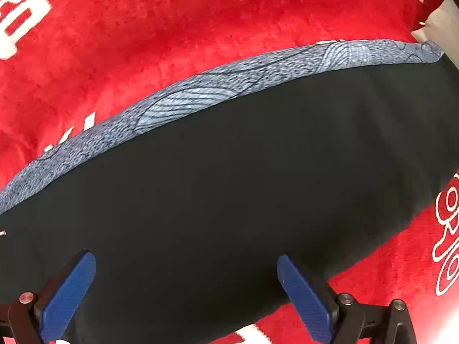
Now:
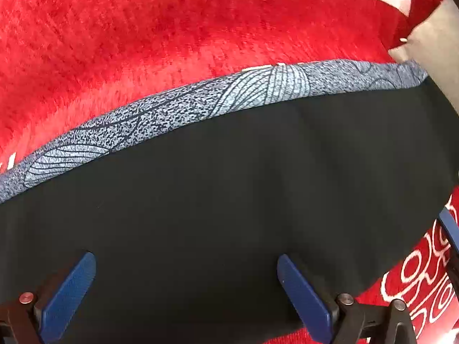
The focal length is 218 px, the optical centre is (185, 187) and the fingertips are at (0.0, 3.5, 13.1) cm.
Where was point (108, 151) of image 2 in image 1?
[236, 95]
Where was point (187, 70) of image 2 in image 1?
[274, 38]
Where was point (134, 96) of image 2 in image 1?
[234, 56]
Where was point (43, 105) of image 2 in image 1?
[127, 65]
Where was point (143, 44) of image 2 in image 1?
[233, 15]
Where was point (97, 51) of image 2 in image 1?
[196, 15]
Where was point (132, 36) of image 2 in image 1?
[228, 6]
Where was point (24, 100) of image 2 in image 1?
[110, 58]
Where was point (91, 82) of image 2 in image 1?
[183, 44]
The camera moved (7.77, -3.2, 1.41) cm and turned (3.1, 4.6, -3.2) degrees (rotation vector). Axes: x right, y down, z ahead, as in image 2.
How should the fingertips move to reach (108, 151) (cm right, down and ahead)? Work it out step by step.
Same point in image 1: (236, 95)
Lens distortion: small
Without the rotation = (236, 95) rotated by (-3.1, -4.6, 3.2) degrees = (222, 112)
Parallax in x = 222 - 108 = 114 px
Pixels from centre = 222 - 185 = 37 px
Depth = (focal length * move right - pixels from centre * move ahead) / parallax = (218 * 7.77 - 37 * 1.41) / 114 = (1693.86 - 52.17) / 114 = 1641.69 / 114 = 14.4 cm
Right of the camera ~ -5.3 cm
Down from the camera ~ -2.5 cm
Offset = (right, down, depth) - fingertips = (-5.3, -2.5, 14.4) - (0.0, 3.5, 13.1) = (-5.3, -6.0, 1.3) cm
Would closing now pinch that exact spot? no
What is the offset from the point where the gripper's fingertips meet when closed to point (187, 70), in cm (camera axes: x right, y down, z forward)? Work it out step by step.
Same point in image 1: (274, 38)
Lens distortion: too large to triangulate
Depth ~ 15.8 cm
Right of the camera ~ 0.2 cm
Down from the camera ~ -9.5 cm
Offset = (right, down, depth) - fingertips = (0.2, -9.5, 15.8) - (0.0, 3.5, 13.1) = (0.2, -13.0, 2.7) cm
Would closing now pinch that exact spot? no
